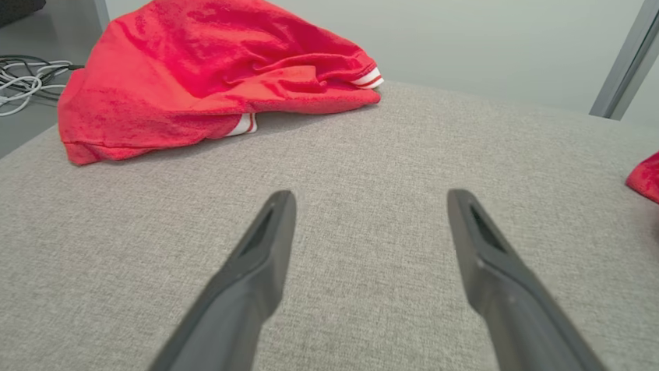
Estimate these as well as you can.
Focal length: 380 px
Query: How far off is point (21, 295) from whoever took this picture? Report lengths in centimetres.
Result: 20.6 cm
Query: How far off is point (276, 259) from whoever took this picture? Report lengths in centimetres.
Result: 8.5 cm
Query: How far off is point (58, 264) from whoever took this picture? Report lengths in centimetres.
Result: 21.9 cm
Query: How far off is point (407, 220) from whoever took this picture? Report lengths in centimetres.
Result: 23.8 cm
Query: How far off is point (634, 358) from whoever took this picture? Report lengths in centimetres.
Result: 16.8 cm
